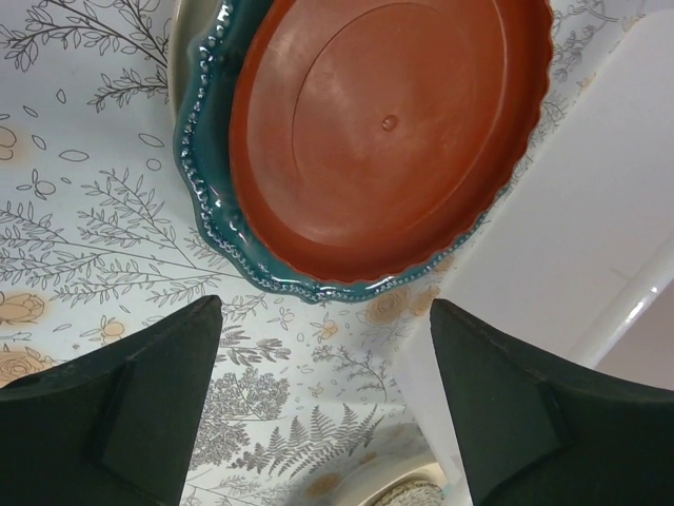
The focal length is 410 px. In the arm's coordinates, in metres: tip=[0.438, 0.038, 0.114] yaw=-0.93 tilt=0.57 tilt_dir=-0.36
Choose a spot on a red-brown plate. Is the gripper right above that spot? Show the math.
Red-brown plate: pixel (384, 115)
Spot straight below the gripper: (266, 234)
Error right in the picture ~ 0.071 m
Error up in the picture ~ 0.043 m
Picture right, in the arm's axes = (cos(yaw), sin(yaw)) = (cos(-0.93), sin(-0.93)) = (0.598, -0.802)
Picture up, in the arm's axes = (-sin(yaw), cos(yaw)) = (0.802, 0.598)
Move = error right * picture right + error up * picture up = 0.071 * (0.598, -0.802) + 0.043 * (0.802, 0.598) = (0.077, -0.031) m
New position = tip + move = (0.438, 0.038) + (0.077, -0.031) = (0.515, 0.007) m
Distance to move = sqrt(0.077**2 + (-0.031)**2) = 0.083 m
Lined up (within 0.02 m)? 0.083 >= 0.02, so no
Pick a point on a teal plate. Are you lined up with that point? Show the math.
Teal plate: pixel (216, 53)
Spot straight below the gripper: (266, 234)
Error right in the picture ~ -0.011 m
Error up in the picture ~ 0.078 m
Picture right, in the arm's axes = (cos(yaw), sin(yaw)) = (cos(-0.93), sin(-0.93)) = (0.598, -0.802)
Picture up, in the arm's axes = (-sin(yaw), cos(yaw)) = (0.802, 0.598)
Move = error right * picture right + error up * picture up = -0.011 * (0.598, -0.802) + 0.078 * (0.802, 0.598) = (0.056, 0.055) m
New position = tip + move = (0.438, 0.038) + (0.056, 0.055) = (0.494, 0.093) m
Distance to move = sqrt(0.056**2 + 0.055**2) = 0.078 m
Lined up (within 0.02 m)? 0.078 >= 0.02, so no
